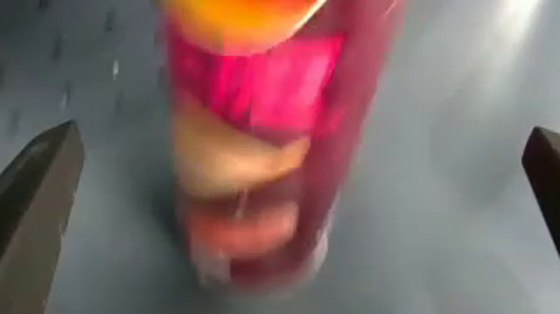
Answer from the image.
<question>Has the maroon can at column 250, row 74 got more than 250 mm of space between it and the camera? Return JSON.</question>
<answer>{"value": false}</answer>
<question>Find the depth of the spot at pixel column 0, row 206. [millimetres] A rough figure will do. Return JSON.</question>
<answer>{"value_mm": 97}</answer>
